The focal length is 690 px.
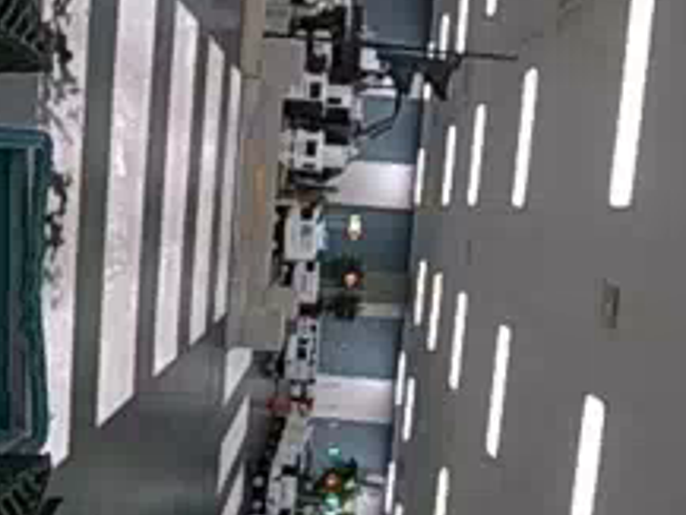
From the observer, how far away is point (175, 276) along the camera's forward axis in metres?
4.410

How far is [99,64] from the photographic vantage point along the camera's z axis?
2809mm

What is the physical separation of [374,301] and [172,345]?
9.588m

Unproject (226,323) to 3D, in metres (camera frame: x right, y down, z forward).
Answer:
(-1.133, 0.639, 6.549)

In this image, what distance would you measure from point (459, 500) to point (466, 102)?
5305 mm

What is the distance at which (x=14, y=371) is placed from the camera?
0.418 m

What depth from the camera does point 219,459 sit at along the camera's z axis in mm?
6971

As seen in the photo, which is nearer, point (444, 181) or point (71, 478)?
point (71, 478)

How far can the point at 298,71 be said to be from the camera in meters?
6.740

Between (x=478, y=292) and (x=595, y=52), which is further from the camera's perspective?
(x=478, y=292)

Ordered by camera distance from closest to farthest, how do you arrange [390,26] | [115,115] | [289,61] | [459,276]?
1. [115,115]
2. [289,61]
3. [459,276]
4. [390,26]

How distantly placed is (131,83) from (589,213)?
3093 mm

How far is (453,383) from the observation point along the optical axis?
28.457 ft

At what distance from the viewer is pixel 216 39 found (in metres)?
5.045

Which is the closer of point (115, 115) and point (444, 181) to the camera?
point (115, 115)

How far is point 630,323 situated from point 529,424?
2013mm

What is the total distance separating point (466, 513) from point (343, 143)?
5.333m

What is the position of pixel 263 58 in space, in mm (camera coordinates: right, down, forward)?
(-766, -1911, 6546)

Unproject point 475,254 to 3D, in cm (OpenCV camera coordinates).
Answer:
(157.8, -3.8, 835.2)

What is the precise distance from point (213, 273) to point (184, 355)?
1.005 metres

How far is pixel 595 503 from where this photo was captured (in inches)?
161.75

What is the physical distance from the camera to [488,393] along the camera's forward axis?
7090 mm

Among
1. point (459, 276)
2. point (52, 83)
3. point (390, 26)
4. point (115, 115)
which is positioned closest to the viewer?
point (52, 83)
